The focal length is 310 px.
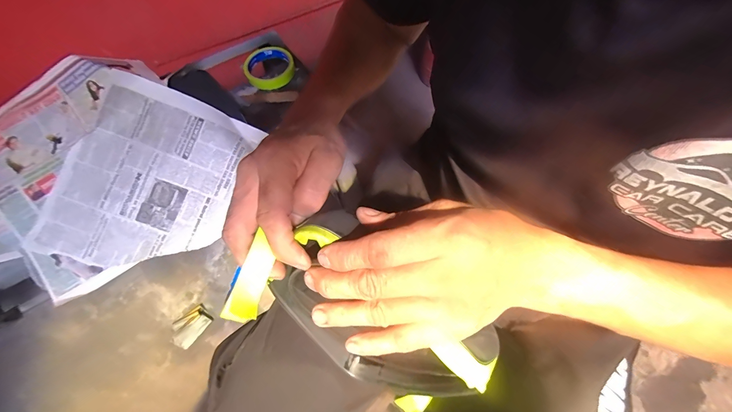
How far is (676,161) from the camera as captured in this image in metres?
0.18

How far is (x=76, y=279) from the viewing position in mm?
437

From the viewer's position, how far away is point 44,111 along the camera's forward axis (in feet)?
1.52

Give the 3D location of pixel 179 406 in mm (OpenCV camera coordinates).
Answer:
(-386, 413, 642)

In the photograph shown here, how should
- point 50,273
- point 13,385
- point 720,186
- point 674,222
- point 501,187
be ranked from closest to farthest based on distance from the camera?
point 720,186 → point 674,222 → point 501,187 → point 50,273 → point 13,385

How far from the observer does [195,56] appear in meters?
0.77

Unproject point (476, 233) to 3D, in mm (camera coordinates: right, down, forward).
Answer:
(64, 16, 179)

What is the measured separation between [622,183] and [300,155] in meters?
0.22

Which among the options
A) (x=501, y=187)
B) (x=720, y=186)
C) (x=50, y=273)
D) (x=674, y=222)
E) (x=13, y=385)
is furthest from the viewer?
(x=13, y=385)

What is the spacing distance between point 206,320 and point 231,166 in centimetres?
42.3

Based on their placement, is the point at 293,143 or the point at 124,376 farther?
the point at 124,376

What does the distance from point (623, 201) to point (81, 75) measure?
678 mm

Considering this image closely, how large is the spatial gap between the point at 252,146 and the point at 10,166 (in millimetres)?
326

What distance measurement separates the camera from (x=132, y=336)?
721 millimetres

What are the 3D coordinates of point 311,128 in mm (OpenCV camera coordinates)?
(-42, -60, 239)

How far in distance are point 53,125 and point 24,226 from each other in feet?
0.49

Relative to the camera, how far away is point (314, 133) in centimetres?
23.8

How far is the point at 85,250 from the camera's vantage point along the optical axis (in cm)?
44.4

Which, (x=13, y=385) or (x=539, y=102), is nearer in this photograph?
(x=539, y=102)

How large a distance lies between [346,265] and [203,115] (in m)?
0.41

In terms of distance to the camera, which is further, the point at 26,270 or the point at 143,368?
the point at 143,368

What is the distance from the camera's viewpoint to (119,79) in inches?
18.08

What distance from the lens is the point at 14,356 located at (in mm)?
688
